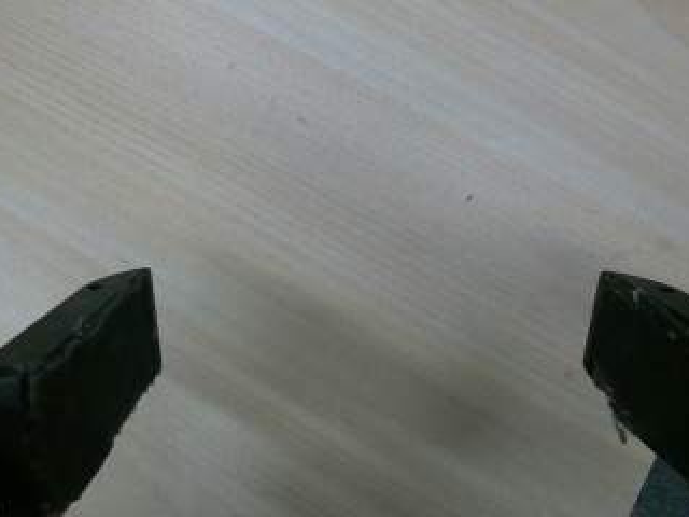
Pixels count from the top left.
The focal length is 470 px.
the spot at column 85, row 474 distance from viewpoint ... 2.5 inches
the spot at column 470, row 220 camera range ... 5.1 inches
distance between the spot at column 11, row 126 and the spot at column 455, row 106 ... 5.0 inches
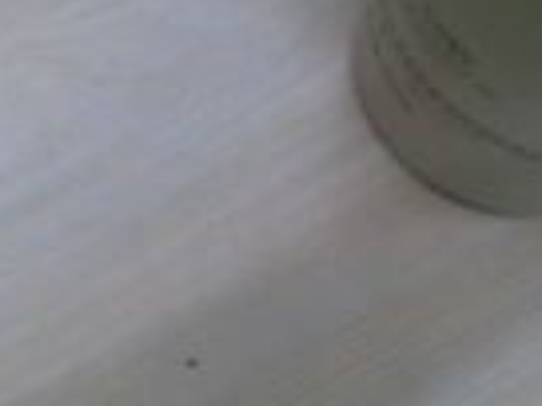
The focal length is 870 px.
the spot at column 97, row 312 distance from viewpoint ... 7.6 inches
the spot at column 328, row 244 camera range ... 7.8 inches
distance between the spot at column 93, row 157 and the spot at column 65, row 33 ... 1.3 inches
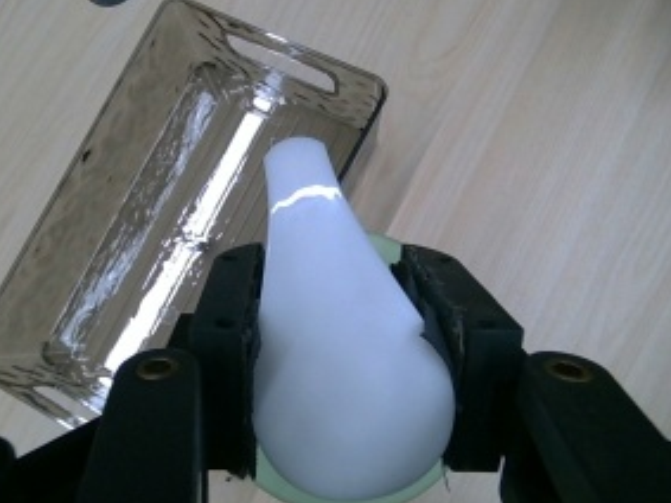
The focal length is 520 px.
the spot at column 551, row 98 distance from viewpoint ... 15.0 inches
the spot at column 41, row 93 camera range ... 15.5 inches
distance between the spot at column 41, row 93 and the spot at column 591, row 150 ... 16.4 inches
